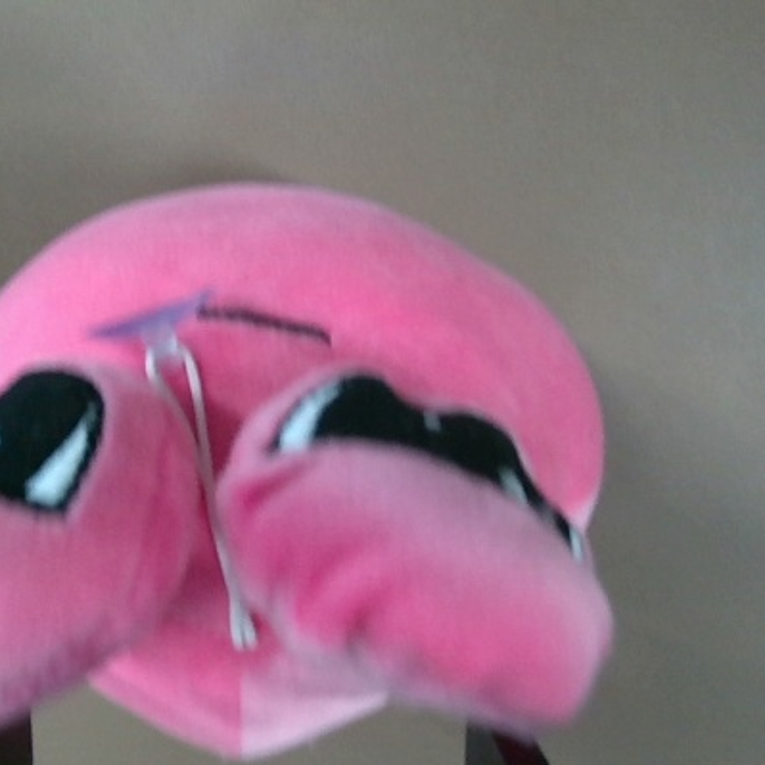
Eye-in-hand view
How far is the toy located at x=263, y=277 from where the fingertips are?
9 centimetres

